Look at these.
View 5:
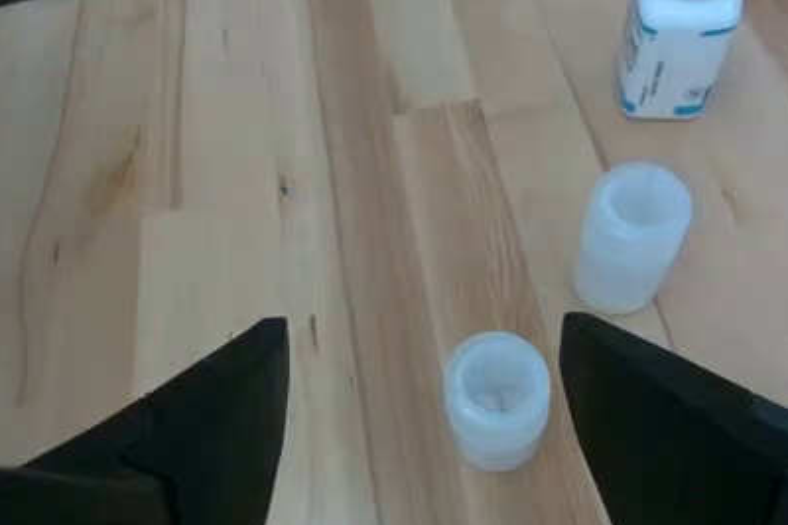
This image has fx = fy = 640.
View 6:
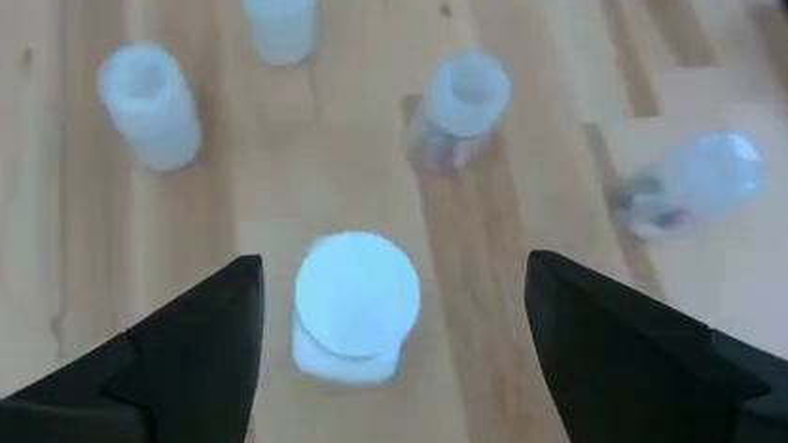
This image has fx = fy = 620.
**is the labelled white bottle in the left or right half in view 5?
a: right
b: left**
a

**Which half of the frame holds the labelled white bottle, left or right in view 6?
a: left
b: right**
a

